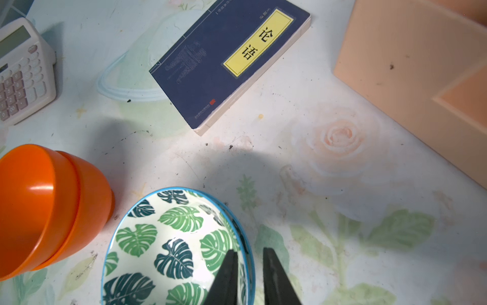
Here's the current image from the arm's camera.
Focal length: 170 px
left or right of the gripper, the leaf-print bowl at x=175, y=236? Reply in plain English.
Going by the photo, left.
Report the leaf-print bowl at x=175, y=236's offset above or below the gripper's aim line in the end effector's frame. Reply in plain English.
Go 4.8 cm down.
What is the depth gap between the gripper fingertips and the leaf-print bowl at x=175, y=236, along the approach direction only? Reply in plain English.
Estimated 5.2 cm.
